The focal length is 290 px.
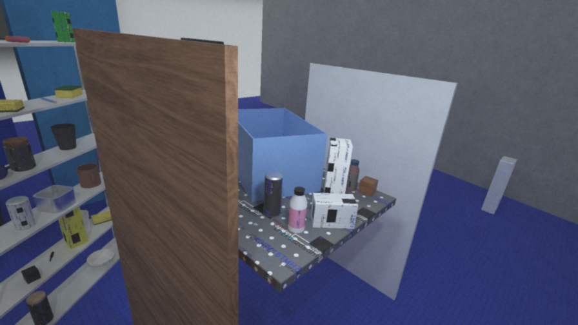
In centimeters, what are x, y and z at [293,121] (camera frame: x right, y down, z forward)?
(1.8, -17.1, 120.9)

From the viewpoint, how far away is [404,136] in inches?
50.66

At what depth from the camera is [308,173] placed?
100.3 centimetres

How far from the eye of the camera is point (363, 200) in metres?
1.015

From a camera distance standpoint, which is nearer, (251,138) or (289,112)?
(251,138)

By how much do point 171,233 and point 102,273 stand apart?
1.261 m

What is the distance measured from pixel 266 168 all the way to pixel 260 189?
7.5 centimetres

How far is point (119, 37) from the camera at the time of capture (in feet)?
1.895

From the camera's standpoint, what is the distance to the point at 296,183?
1.001m

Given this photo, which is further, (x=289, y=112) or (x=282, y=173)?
(x=289, y=112)

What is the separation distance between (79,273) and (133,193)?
116.6cm

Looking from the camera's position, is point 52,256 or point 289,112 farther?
point 52,256

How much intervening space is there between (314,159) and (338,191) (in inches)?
5.74

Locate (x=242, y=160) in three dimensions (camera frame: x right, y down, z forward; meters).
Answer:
(-0.166, -0.006, 1.024)

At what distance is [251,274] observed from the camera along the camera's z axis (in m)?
1.638

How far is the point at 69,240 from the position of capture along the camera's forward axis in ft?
4.492

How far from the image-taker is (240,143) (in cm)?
101.7
